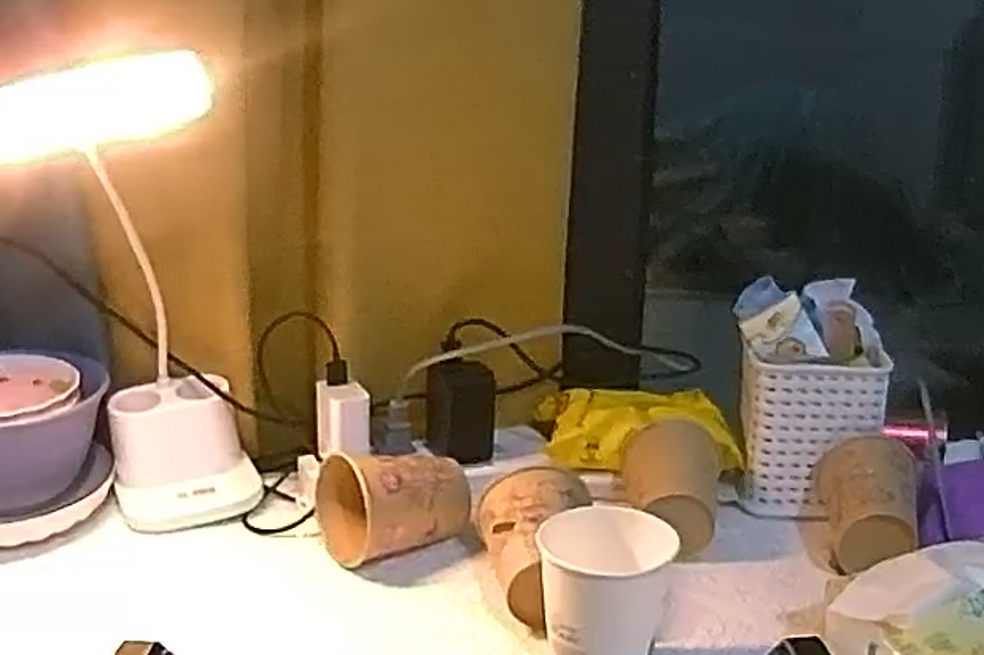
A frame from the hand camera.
Input: From the camera, which is not to the right of the other, the lamp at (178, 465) or the white paper cup at (603, 558)? Return JSON.
Output: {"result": "the lamp"}
Input: If you kept only the pixel columns with index above width / 2, would the lamp still be visible? Return JSON.
Output: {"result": "no"}
Input: To help someone find the brown paper cup at (382, 507), should I tell them to look left of the white paper cup at (603, 558) in the image? Return JSON.
Output: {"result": "yes"}
